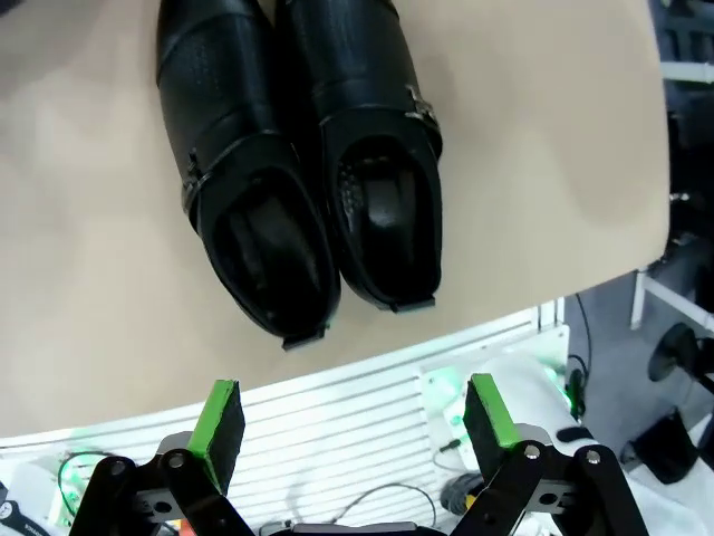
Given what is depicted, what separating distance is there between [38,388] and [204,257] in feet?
0.79

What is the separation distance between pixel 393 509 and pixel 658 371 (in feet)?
6.50

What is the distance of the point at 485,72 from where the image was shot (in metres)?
0.29

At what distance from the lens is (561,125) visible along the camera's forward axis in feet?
1.02

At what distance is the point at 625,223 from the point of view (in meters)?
0.36

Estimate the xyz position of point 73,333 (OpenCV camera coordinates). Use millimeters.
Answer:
(-254, 53, 298)

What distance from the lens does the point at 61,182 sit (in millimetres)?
256

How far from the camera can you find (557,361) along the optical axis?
0.56 m

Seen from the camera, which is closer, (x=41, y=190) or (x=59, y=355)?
(x=41, y=190)

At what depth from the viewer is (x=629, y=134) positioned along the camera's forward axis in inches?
12.88

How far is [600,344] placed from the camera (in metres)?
1.61

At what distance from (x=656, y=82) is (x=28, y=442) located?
1.02m

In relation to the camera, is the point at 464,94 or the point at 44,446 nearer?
the point at 464,94

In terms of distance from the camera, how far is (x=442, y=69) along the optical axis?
28.0 cm

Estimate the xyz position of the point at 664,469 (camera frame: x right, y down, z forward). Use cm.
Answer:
(186.5, 118.2, 172.3)

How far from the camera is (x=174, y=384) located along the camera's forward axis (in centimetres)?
33.2

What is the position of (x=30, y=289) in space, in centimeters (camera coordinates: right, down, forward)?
(-28.9, 1.4, 27.7)

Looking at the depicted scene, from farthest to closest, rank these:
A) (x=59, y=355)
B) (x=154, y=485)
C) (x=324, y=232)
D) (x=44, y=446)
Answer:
(x=44, y=446) → (x=59, y=355) → (x=324, y=232) → (x=154, y=485)

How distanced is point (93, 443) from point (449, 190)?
617mm

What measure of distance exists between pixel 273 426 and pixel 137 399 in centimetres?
24.3

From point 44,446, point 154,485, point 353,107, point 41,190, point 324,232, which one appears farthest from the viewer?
point 44,446

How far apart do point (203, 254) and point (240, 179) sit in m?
0.12

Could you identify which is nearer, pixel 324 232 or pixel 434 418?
pixel 324 232
